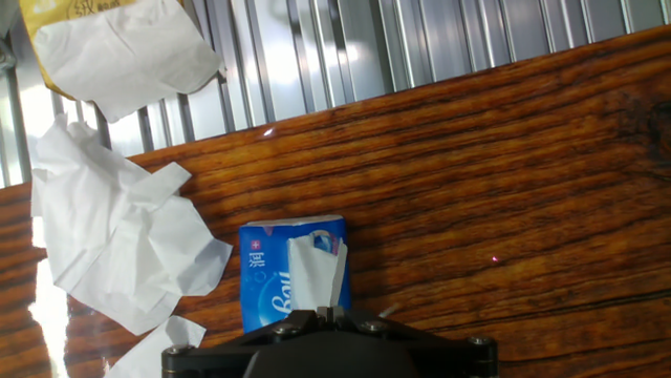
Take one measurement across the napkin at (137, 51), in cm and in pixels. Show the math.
Actual size ≈ 12.8 cm
Edge pixels: (55, 83), (196, 29)
Apparent size = sqrt((196 - 55)^2 + (83 - 29)^2) = 151 px
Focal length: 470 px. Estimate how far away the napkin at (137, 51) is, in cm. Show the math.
Depth = focal length * actual size / apparent size = 470 * 12.8 / 151 = 39.8 cm
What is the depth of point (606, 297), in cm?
45.5
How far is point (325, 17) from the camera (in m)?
0.462
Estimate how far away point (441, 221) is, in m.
0.455
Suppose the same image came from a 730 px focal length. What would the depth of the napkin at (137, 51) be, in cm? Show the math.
Depth = focal length * actual size / apparent size = 730 * 12.8 / 151 = 61.9 cm
